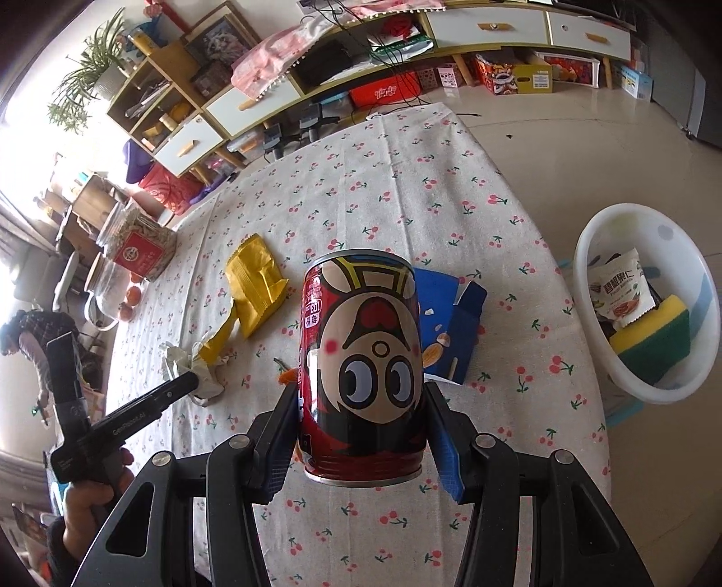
### the move from the red milk-drink can located at (362, 429) to the yellow wrapper located at (256, 284) in camera left/right, up/down, forward/back?
(A) left by 10.5 cm; down by 7.0 cm; forward by 17.4 cm
(B) left by 10.5 cm; up by 7.0 cm; forward by 17.4 cm
(C) right by 10.5 cm; up by 7.0 cm; forward by 17.4 cm
(D) right by 10.5 cm; down by 7.0 cm; forward by 17.4 cm
(B)

### Is the red milk-drink can located at (362, 429) small enough across to fit between gripper fingers set to 2 cm?
(A) Yes
(B) No
(B)

### The yellow wrapper located at (256, 284) is where the white bin located at (595, 245) has to end up. Which way does it move, left or right?
(A) left
(B) right
(A)

### can you tell me if the white bin located at (595, 245) is down or up from the red milk-drink can located at (362, 429) in the picture?
(A) down
(B) up
(B)

